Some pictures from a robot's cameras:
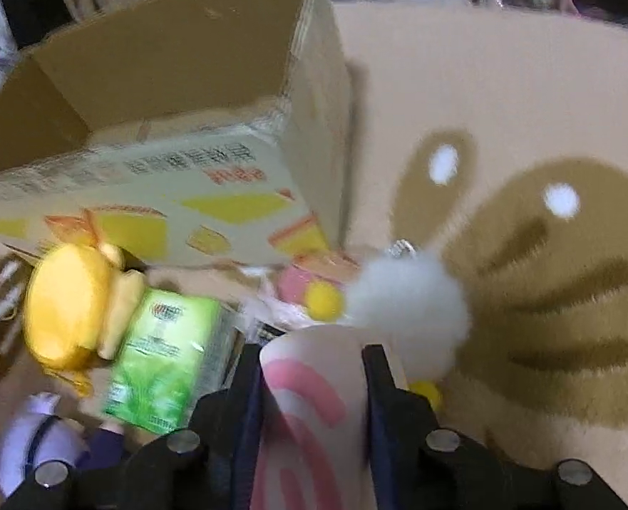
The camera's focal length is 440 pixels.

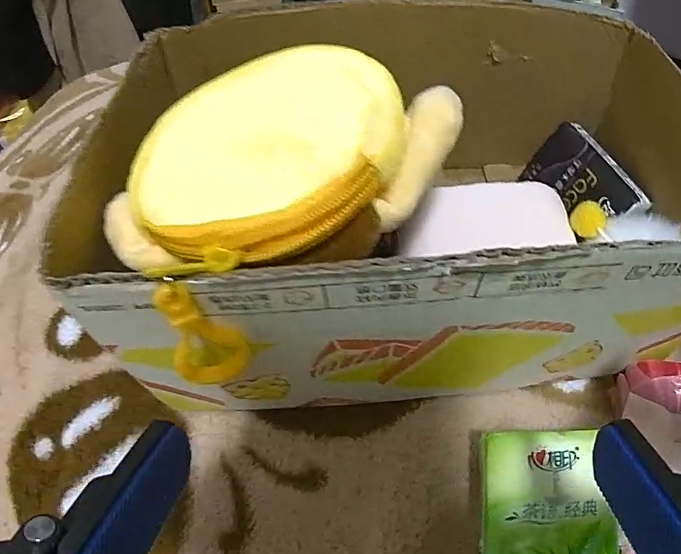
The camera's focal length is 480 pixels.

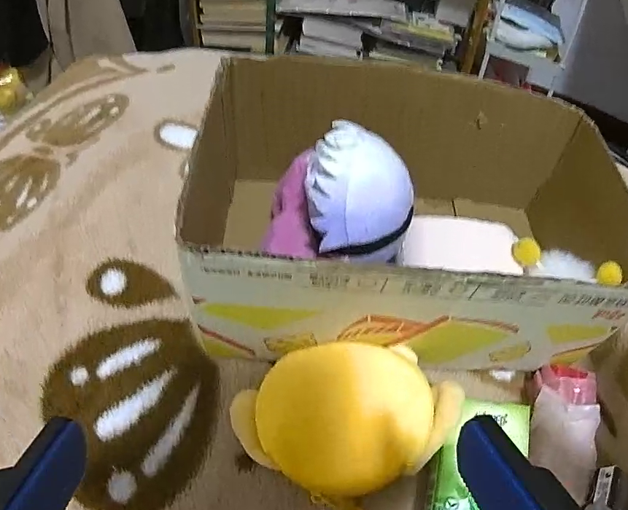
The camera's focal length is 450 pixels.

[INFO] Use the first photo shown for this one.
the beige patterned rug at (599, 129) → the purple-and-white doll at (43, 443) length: 0.39 meters
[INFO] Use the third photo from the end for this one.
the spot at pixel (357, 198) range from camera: 0.26 meters
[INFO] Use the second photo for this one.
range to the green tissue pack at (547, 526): 0.14 meters
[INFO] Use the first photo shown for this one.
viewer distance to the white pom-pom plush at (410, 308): 0.17 meters
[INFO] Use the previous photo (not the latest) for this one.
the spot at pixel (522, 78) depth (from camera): 0.22 meters
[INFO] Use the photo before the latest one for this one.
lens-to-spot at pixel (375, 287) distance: 0.12 meters
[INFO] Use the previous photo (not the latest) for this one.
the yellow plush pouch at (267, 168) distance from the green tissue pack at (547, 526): 0.15 meters
